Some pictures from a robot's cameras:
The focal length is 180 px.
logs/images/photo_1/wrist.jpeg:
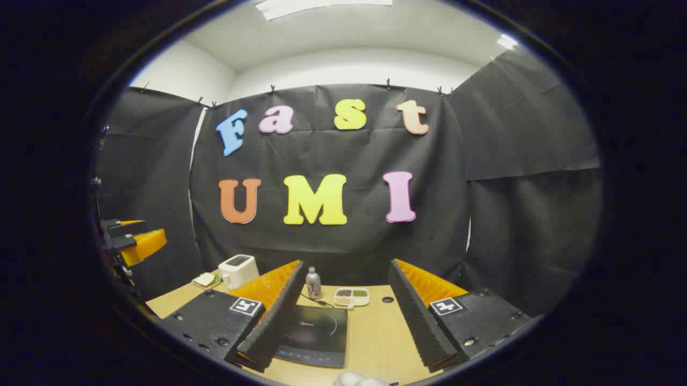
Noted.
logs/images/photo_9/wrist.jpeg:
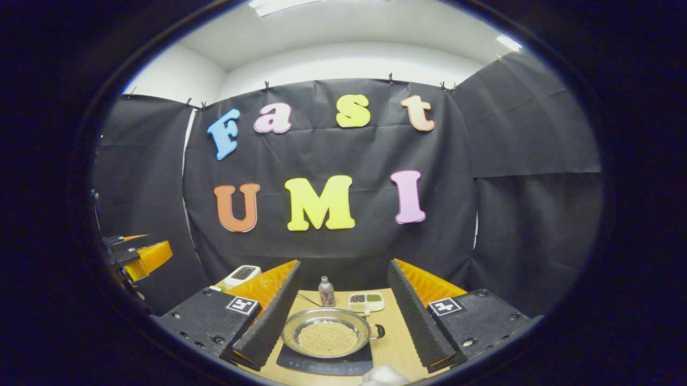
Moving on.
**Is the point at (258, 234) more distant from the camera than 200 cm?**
Nope

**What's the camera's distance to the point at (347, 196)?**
The point at (347, 196) lies at roughly 86.8 cm from the camera.

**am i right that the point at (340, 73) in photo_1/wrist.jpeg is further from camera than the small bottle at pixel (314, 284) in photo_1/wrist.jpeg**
Yep

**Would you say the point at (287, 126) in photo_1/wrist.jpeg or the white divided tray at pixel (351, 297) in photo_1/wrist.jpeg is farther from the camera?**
Of the point at (287, 126) in photo_1/wrist.jpeg and the white divided tray at pixel (351, 297) in photo_1/wrist.jpeg, the more remote from the camera is the point at (287, 126) in photo_1/wrist.jpeg.

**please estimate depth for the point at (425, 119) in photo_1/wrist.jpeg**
In camera coordinates, the point at (425, 119) in photo_1/wrist.jpeg has a depth of 90.4 cm.

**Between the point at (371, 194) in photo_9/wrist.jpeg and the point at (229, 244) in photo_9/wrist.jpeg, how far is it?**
Straight-line distance, the point at (229, 244) in photo_9/wrist.jpeg to the point at (371, 194) in photo_9/wrist.jpeg: 92.4 cm.

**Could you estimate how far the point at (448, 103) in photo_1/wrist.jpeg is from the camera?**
The point at (448, 103) in photo_1/wrist.jpeg lies at roughly 86.9 cm from the camera.

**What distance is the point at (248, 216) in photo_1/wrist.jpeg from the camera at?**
The camera is separated from the point at (248, 216) in photo_1/wrist.jpeg by 93.8 cm.

